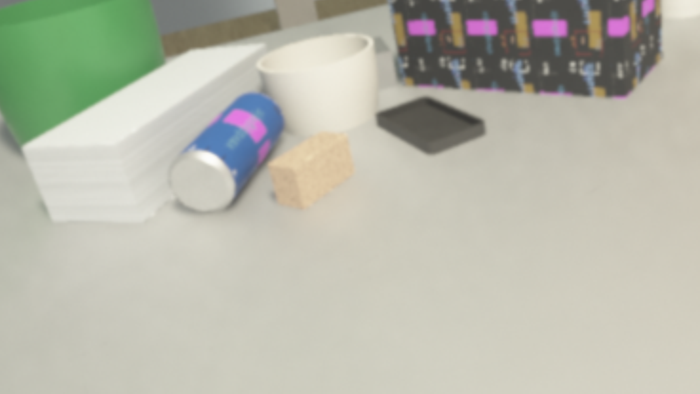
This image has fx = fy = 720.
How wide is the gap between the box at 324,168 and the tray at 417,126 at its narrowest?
approx. 2.3 inches
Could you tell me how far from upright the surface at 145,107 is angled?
approx. 90°
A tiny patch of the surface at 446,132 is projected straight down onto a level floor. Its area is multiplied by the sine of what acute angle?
approx. 84°
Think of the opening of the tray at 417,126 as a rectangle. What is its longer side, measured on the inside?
approx. 3.8 inches
